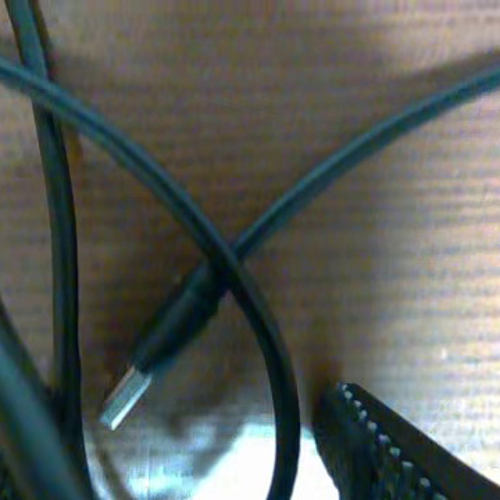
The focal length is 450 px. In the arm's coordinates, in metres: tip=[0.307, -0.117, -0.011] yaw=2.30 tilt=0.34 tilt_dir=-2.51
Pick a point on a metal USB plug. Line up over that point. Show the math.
Metal USB plug: at (131, 396)
Going straight down, the gripper lands at: (191, 402)
Offset right in the picture ≈ -0.014 m
Offset up in the picture ≈ 0.001 m
Picture right, in the arm's axes = (cos(yaw), sin(yaw)) = (cos(2.30), sin(2.30)) = (-0.666, 0.746)
Picture up, in the arm's axes = (-sin(yaw), cos(yaw)) = (-0.746, -0.666)
Move = offset right × picture right + offset up × picture up = -0.014 × (-0.666, 0.746) + 0.001 × (-0.746, -0.666) = (0.009, -0.011) m
Target = tip + move = (0.307, -0.117) + (0.009, -0.011) = (0.316, -0.128) m
Length of the move = √(0.009² + (-0.011)²) = 0.014 m
Lined up before the move (within 0.02 m)? 0.014 < 0.02, so yes
